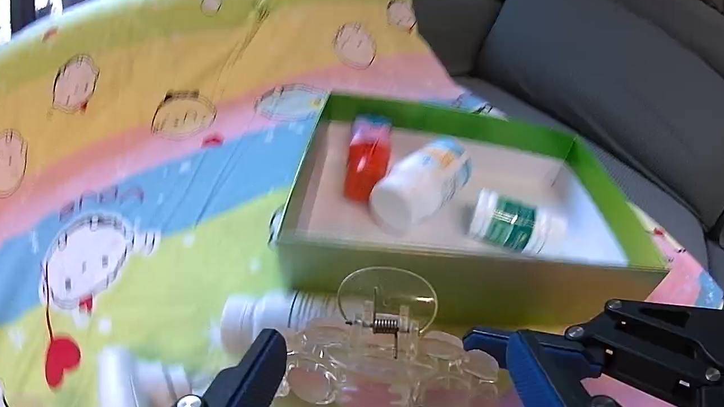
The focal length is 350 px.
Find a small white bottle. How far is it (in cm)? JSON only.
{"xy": [427, 179], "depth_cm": 26.9}
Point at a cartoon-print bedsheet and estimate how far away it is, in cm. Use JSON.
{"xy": [126, 148], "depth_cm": 31.0}
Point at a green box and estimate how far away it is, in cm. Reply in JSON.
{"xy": [499, 288], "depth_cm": 20.1}
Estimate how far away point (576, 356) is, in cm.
11.7
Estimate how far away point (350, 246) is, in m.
0.171
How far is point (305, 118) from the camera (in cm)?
39.8
